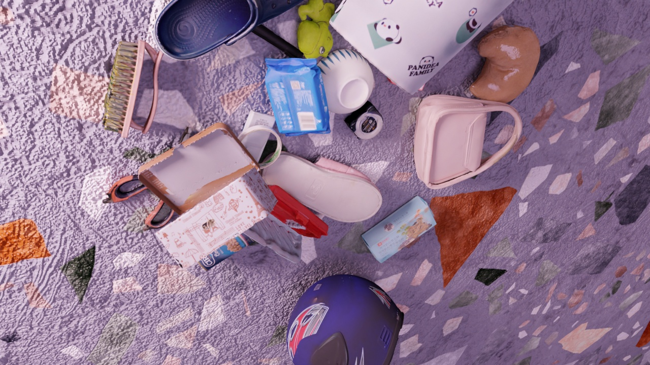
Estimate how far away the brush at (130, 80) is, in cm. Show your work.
Opposite edges: (139, 40), (125, 137)
Actual size across the view ≈ 14.8 cm
Size in the image = √((139 - 125)² + (137 - 40)²) = 98 px
Focal length ≈ 470 px
Distance = focal length · actual size / size in the image = 470 · 14.8 / 98 = 71.0 cm
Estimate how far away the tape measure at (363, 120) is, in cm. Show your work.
Opposite edges: (354, 111), (375, 136)
Actual size across the view ≈ 6.5 cm
Size in the image = √((375 - 354)² + (136 - 111)²) = 33 px
Distance = focal length · actual size / size in the image = 470 · 6.5 / 33 = 92.6 cm
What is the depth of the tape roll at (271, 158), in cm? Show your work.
Opposite edges: (250, 126), (275, 161)
Actual size across the view ≈ 7.7 cm
Size in the image = √((275 - 250)² + (161 - 126)²) = 43 px
Distance = focal length · actual size / size in the image = 470 · 7.7 / 43 = 84.2 cm
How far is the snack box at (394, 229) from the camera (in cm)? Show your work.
Opposite edges: (368, 250), (429, 207)
Actual size across the view ≈ 18.0 cm
Size in the image = √((429 - 368)² + (250 - 207)²) = 75 px
Distance = focal length · actual size / size in the image = 470 · 18.0 / 75 = 112.8 cm
